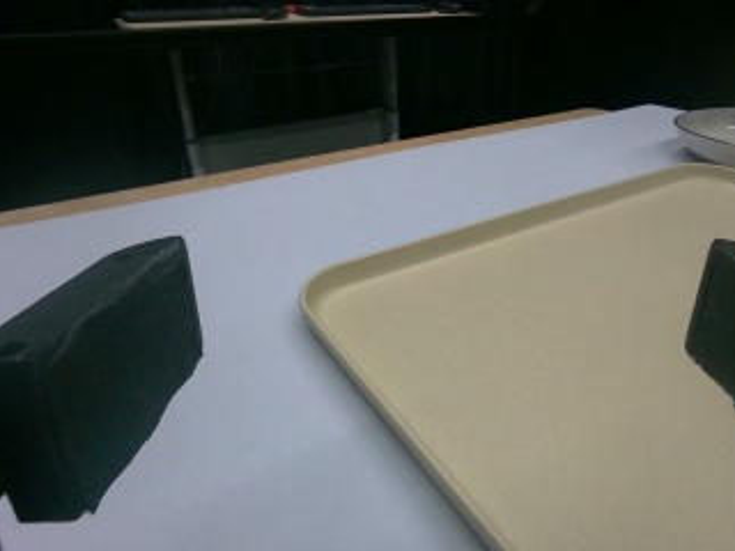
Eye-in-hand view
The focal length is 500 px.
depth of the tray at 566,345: 0.225 meters
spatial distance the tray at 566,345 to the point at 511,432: 0.063 meters
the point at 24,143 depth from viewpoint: 1.543 meters
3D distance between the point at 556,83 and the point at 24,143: 1.550 meters
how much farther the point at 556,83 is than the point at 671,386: 1.155 meters
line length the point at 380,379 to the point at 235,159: 1.655 meters
